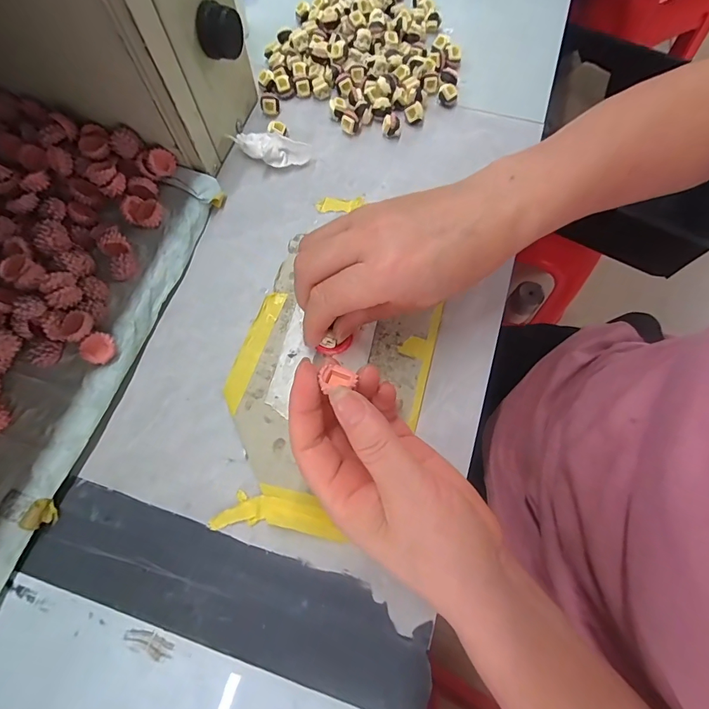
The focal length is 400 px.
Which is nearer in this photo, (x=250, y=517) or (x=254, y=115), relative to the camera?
(x=250, y=517)

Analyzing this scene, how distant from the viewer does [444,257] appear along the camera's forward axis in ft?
0.683

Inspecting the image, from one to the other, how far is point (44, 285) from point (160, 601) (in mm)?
204

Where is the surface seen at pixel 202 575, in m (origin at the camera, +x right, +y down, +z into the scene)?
(-0.088, 0.128, 0.230)

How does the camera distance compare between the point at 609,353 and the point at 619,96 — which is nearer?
the point at 619,96

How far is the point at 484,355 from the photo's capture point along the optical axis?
27.2 cm

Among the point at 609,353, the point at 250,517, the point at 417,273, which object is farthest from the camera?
the point at 609,353

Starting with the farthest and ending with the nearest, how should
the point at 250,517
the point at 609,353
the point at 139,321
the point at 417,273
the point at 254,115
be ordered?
the point at 609,353 → the point at 254,115 → the point at 139,321 → the point at 250,517 → the point at 417,273

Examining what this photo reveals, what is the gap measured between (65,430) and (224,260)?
0.506 feet

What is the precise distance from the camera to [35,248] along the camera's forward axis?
0.266 meters

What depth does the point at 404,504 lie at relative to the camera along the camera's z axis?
0.183 meters

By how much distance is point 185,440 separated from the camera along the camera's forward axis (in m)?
0.258

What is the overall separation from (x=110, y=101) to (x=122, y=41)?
60 mm

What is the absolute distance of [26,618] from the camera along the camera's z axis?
221 mm

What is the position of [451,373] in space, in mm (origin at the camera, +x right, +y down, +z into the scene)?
(66, 13, 270)

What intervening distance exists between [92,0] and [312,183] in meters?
0.162

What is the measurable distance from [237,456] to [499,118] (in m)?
0.351

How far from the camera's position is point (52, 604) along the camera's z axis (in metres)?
0.224

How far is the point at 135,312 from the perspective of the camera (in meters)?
0.275

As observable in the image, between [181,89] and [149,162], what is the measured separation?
0.188 ft

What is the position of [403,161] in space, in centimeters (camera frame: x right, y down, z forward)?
(4.1, -16.1, 33.2)

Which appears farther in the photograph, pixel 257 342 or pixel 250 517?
pixel 257 342

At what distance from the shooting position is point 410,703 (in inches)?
8.16
